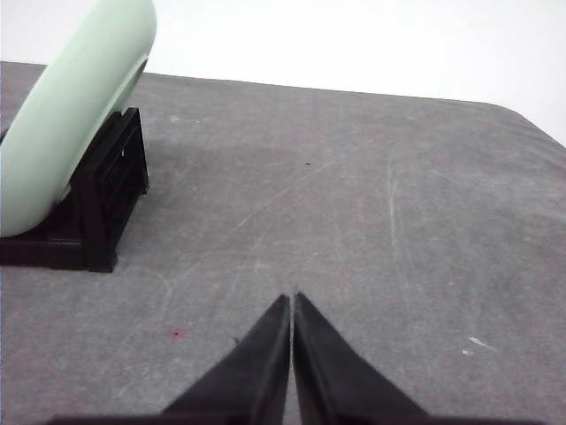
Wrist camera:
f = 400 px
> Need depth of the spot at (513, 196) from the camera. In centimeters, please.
Its depth is about 43.9 centimeters.
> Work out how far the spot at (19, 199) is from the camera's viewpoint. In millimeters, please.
214 millimeters.
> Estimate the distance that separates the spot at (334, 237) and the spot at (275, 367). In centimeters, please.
26.6 centimeters or so.
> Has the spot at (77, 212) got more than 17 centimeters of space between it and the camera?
yes
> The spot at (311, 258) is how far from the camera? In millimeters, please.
That's 319 millimeters.
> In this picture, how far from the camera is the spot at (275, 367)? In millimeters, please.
82 millimeters, roughly.
